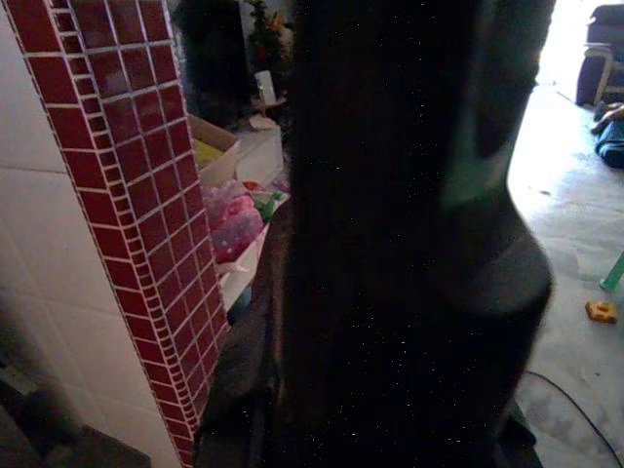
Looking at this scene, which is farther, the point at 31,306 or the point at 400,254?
the point at 31,306

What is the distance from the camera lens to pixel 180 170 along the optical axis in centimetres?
59.1

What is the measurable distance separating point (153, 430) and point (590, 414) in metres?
1.011

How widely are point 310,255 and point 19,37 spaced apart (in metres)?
0.503

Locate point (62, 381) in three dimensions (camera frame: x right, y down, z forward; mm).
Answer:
(-520, 310, 819)

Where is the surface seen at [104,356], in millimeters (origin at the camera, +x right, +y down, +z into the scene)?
(-367, 218, 694)

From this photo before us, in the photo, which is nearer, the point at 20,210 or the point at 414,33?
the point at 414,33

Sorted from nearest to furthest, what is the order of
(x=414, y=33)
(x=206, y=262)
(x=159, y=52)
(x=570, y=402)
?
(x=414, y=33)
(x=159, y=52)
(x=206, y=262)
(x=570, y=402)

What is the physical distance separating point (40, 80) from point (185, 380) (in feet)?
1.571

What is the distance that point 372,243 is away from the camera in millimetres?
63

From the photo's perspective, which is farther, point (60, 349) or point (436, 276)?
point (60, 349)

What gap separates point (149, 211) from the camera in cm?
53.3

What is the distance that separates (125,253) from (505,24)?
0.539 metres

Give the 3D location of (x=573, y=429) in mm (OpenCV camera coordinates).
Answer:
(618, 470, 941)

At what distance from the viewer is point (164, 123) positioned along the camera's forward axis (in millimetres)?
546

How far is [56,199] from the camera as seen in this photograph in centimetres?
52.5

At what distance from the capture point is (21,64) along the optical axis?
431 mm

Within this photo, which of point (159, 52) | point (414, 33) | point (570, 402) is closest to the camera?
point (414, 33)

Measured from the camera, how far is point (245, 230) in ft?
3.073

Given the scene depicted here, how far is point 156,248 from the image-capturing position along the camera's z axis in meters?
0.554

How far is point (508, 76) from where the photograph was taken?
0.067m

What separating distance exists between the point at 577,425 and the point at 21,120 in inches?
48.88

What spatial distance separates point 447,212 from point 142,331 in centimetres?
62.6
